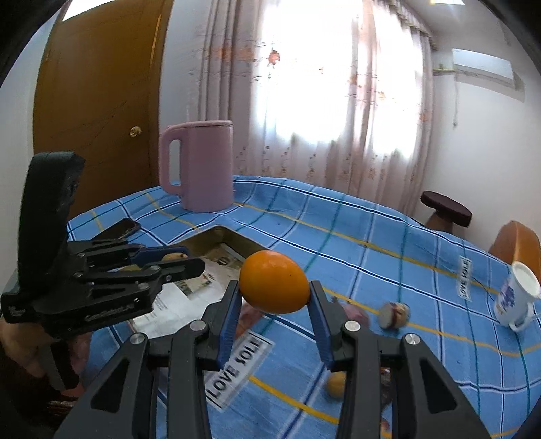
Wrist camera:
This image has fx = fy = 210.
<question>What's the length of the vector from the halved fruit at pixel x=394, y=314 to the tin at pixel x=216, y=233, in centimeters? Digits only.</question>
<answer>28.8</answer>
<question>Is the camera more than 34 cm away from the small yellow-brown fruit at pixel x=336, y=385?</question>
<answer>No</answer>
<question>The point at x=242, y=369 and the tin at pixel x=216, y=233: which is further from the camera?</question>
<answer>tin at pixel x=216, y=233</answer>
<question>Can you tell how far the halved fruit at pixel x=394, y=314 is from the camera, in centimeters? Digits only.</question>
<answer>20.5</answer>
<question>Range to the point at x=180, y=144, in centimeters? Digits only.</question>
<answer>41.6</answer>
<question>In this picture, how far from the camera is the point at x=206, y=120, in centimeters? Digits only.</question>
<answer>88.4</answer>
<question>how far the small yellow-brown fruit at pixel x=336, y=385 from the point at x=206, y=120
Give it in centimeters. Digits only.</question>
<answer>108.9</answer>
